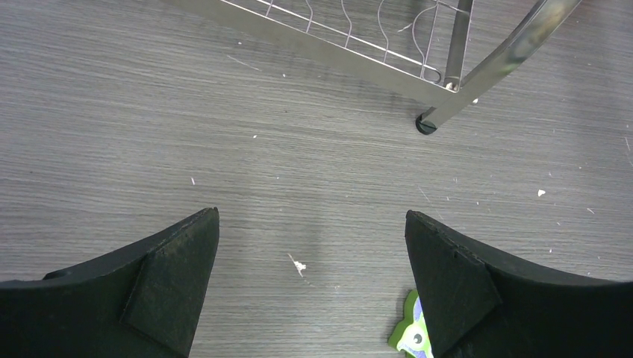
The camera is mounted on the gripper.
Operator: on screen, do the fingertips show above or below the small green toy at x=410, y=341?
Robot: The fingertips appear above the small green toy at x=410, y=341 in the picture.
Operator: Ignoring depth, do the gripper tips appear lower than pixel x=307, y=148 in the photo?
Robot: Yes.
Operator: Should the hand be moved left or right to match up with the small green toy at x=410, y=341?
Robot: The small green toy at x=410, y=341? right.
